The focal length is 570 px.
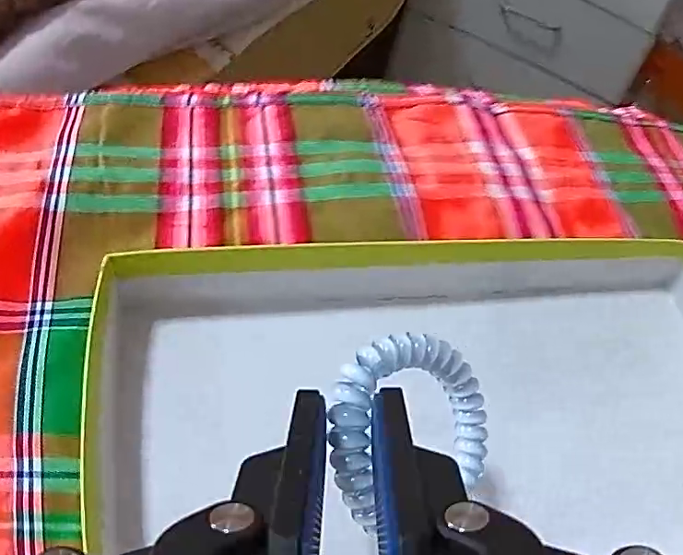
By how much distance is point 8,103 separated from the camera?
0.804 feet

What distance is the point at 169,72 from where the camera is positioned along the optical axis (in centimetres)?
47.4

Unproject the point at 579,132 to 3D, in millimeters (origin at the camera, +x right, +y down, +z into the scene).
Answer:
(151, -91, 329)

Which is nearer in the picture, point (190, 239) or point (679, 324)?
point (190, 239)

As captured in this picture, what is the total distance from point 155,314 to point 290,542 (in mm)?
147

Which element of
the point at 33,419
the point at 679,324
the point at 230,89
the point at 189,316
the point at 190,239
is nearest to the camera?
the point at 33,419

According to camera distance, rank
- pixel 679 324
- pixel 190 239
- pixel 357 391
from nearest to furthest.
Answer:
pixel 357 391 → pixel 190 239 → pixel 679 324

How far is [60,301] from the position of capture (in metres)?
0.202

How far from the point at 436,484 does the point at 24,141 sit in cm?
24.8

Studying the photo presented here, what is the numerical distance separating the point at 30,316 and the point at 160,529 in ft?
0.313

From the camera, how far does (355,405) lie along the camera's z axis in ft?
0.405

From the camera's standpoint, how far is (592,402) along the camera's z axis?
22.1cm

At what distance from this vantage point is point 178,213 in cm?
23.7

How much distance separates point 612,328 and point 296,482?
208 millimetres

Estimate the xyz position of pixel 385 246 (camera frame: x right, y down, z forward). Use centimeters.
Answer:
(1.6, -1.1, 21.0)

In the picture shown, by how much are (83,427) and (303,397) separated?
7.6 centimetres

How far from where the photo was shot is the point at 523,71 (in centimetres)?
83.4

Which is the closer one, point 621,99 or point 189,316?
point 189,316

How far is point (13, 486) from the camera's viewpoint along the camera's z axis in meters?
0.159

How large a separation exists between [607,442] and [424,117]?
19.3 cm

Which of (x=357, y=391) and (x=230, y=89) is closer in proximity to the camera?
(x=357, y=391)

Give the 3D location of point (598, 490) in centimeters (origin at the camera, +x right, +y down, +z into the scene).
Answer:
(10.2, 8.5, 19.8)

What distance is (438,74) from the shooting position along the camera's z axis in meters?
0.903
